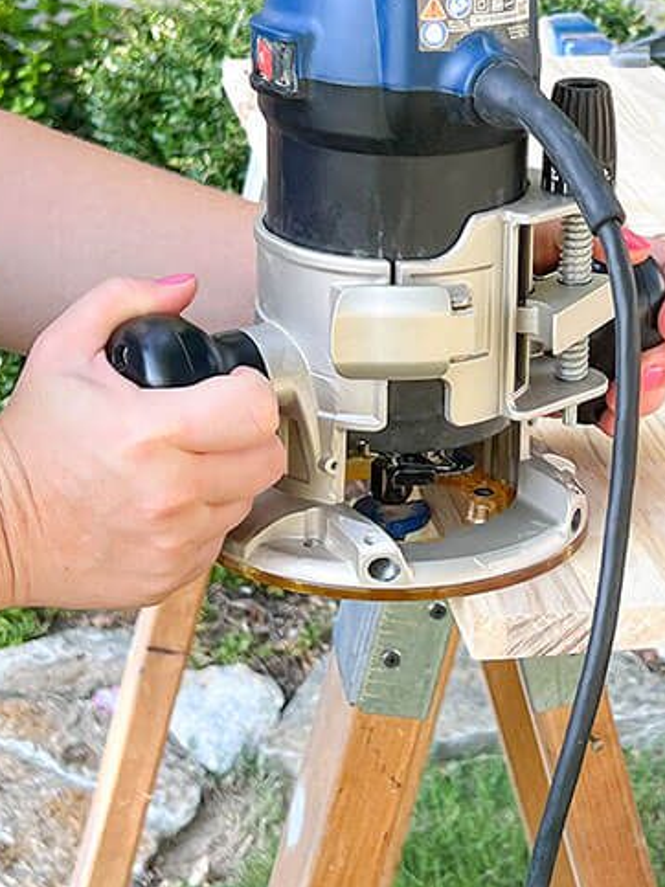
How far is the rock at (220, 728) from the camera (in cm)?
303.9
